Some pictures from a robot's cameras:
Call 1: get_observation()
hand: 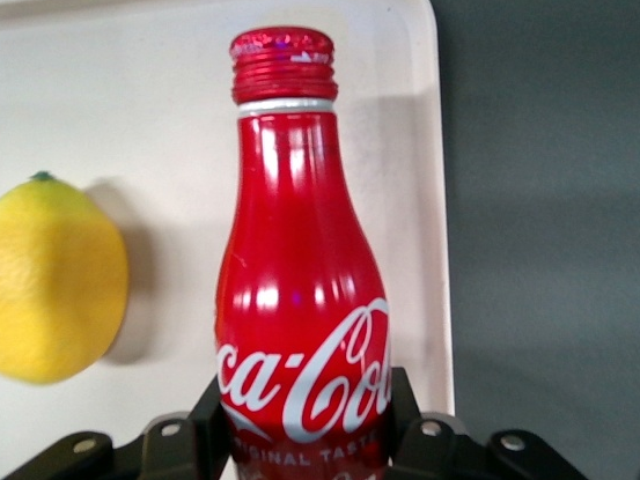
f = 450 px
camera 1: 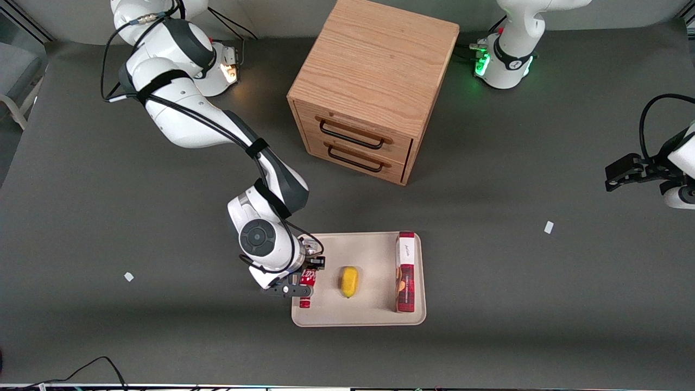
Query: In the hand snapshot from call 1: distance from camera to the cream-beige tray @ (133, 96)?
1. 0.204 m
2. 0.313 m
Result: 1.
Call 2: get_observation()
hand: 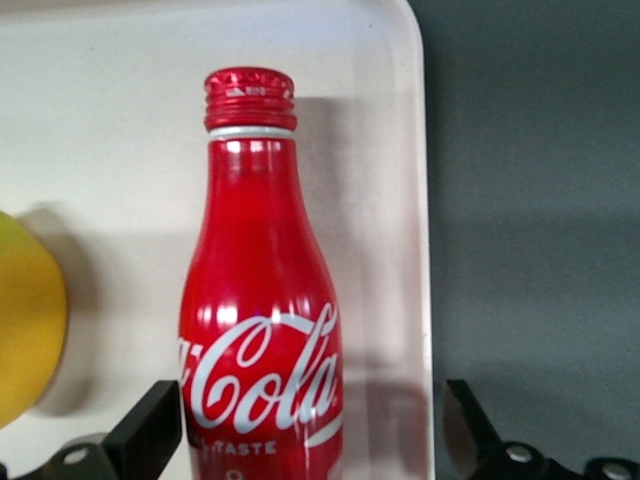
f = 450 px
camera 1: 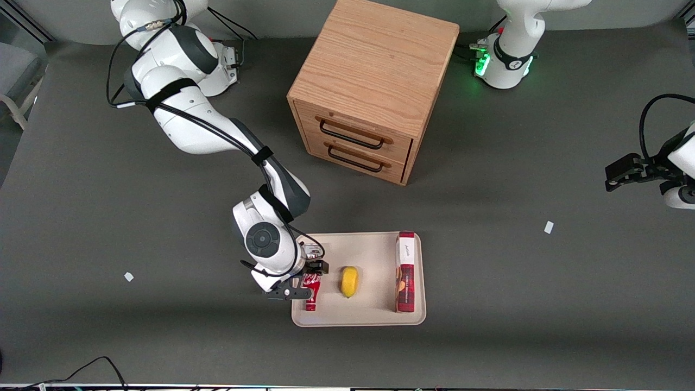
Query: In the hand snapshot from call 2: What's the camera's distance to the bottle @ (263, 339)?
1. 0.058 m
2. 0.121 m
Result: 2.
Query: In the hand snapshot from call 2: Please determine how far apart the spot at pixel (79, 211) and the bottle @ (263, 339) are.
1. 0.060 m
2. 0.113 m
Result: 2.
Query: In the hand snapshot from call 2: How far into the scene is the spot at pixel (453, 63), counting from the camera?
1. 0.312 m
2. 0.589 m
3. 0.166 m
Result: 3.
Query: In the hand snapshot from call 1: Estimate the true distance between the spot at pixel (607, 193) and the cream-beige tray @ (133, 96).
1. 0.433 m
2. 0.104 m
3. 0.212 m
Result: 3.
